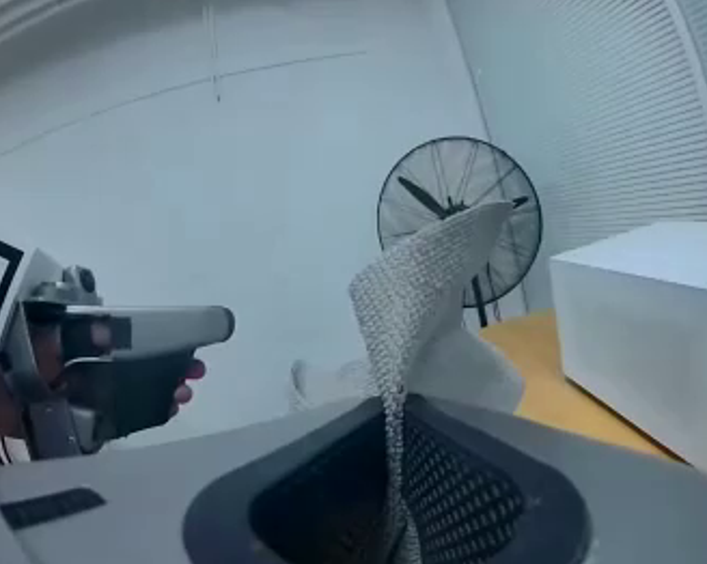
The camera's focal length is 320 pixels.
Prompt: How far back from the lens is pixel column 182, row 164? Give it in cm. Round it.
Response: 157cm

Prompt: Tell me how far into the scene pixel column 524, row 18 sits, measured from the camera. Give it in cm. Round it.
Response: 95cm

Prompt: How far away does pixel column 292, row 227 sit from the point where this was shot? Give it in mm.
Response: 1672mm

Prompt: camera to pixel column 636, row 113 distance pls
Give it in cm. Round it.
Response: 69cm

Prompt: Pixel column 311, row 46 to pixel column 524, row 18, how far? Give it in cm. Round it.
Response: 114cm

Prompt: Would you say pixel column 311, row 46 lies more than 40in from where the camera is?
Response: yes

